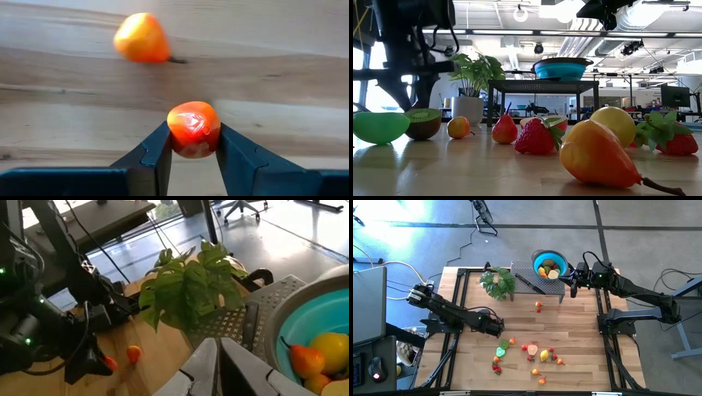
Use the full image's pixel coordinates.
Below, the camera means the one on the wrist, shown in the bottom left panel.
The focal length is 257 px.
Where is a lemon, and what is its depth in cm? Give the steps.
Position in the image: (331, 350)
Endpoints: (323, 333), (344, 367)
Span in the image = √((344 − 323)² + (367 − 333)²) = 40 px
Actual span ≈ 4.0 cm
Depth = focal length × actual span ÷ span in the image = 257 × 4.0 ÷ 40 = 25.7 cm
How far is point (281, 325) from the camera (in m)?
0.27
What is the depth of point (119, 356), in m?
0.59
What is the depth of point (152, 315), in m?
0.43
